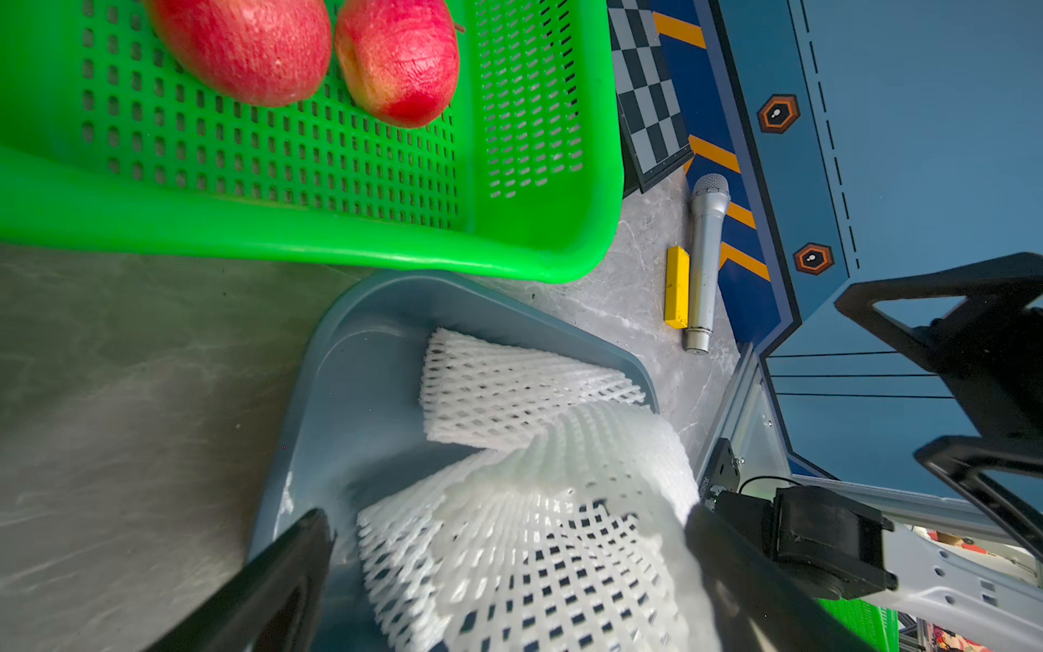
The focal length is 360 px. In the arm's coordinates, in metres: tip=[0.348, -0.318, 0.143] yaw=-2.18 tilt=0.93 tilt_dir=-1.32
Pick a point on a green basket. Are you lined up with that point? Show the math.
Green basket: at (139, 164)
Going straight down, the gripper lands at: (351, 462)
Gap right in the picture ≈ -0.092 m
Gap up in the picture ≈ 0.116 m
Picture right, in the arm's axes = (cos(yaw), sin(yaw)) = (cos(-2.18), sin(-2.18)) = (-0.572, -0.820)
Picture up, in the arm's axes = (-sin(yaw), cos(yaw)) = (0.820, -0.572)
Move = gap right × picture right + gap up × picture up = -0.092 × (-0.572, -0.820) + 0.116 × (0.820, -0.572) = (0.148, 0.009) m
Target = tip + move = (0.348, -0.318) + (0.148, 0.009) = (0.496, -0.309) m
Length of the move = √(0.148² + 0.009²) = 0.148 m
Lined up (within 0.02 m)? 0.148 ≥ 0.02, so no
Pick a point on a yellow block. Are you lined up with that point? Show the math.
Yellow block: at (679, 261)
Going straight down, the gripper lands at: (351, 462)
Gap right in the picture ≈ 0.365 m
Gap up in the picture ≈ 0.179 m
Picture right, in the arm's axes = (cos(yaw), sin(yaw)) = (cos(-2.18), sin(-2.18)) = (-0.572, -0.820)
Picture up, in the arm's axes = (-sin(yaw), cos(yaw)) = (0.820, -0.572)
Move = gap right × picture right + gap up × picture up = 0.365 × (-0.572, -0.820) + 0.179 × (0.820, -0.572) = (-0.062, -0.402) m
Target = tip + move = (0.348, -0.318) + (-0.062, -0.402) = (0.286, -0.720) m
Length of the move = √((-0.062)² + (-0.402)²) = 0.407 m
Lined up (within 0.02 m)? 0.407 ≥ 0.02, so no
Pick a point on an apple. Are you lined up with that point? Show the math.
Apple: at (255, 48)
Going straight down, the gripper lands at: (351, 462)
Gap right in the picture ≈ -0.063 m
Gap up in the picture ≈ 0.151 m
Picture right, in the arm's axes = (cos(yaw), sin(yaw)) = (cos(-2.18), sin(-2.18)) = (-0.572, -0.820)
Picture up, in the arm's axes = (-sin(yaw), cos(yaw)) = (0.820, -0.572)
Move = gap right × picture right + gap up × picture up = -0.063 × (-0.572, -0.820) + 0.151 × (0.820, -0.572) = (0.160, -0.035) m
Target = tip + move = (0.348, -0.318) + (0.160, -0.035) = (0.508, -0.353) m
Length of the move = √(0.160² + (-0.035)²) = 0.164 m
Lined up (within 0.02 m)? 0.164 ≥ 0.02, so no
